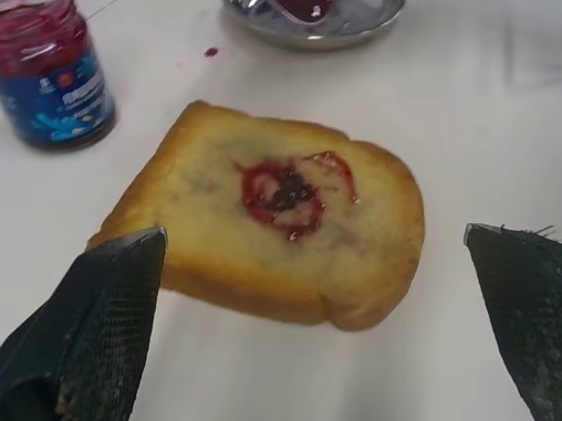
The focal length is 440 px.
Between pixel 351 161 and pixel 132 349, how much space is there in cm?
15.7

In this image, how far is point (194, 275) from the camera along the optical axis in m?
0.177

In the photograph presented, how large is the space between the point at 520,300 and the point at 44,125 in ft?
0.763

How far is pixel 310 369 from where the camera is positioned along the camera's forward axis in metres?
0.167

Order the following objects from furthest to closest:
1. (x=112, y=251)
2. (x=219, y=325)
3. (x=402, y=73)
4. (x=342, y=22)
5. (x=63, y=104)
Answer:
(x=342, y=22), (x=402, y=73), (x=63, y=104), (x=219, y=325), (x=112, y=251)

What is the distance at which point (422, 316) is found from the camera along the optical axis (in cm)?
18.1

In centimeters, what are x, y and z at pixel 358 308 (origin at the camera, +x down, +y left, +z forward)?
(3.8, -3.0, 16.8)

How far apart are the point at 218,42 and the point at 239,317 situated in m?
0.223

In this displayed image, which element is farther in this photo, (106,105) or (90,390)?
(106,105)

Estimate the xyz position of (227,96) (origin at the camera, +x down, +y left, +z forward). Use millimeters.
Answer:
(-73, 35, 281)

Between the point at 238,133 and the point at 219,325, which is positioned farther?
the point at 238,133

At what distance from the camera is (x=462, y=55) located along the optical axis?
311 mm

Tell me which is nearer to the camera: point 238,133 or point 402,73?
point 238,133

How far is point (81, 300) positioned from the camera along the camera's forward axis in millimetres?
66

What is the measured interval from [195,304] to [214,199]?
0.047m

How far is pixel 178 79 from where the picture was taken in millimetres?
294

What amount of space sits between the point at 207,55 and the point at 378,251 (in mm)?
205

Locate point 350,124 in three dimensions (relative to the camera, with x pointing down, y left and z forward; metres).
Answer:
(-0.051, -0.041, 0.261)

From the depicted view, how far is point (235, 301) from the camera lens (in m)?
0.178

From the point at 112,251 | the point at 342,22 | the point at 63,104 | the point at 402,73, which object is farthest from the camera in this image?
the point at 342,22

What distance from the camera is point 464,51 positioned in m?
0.314

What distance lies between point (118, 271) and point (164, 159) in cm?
14.9

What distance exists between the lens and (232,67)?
30.2cm
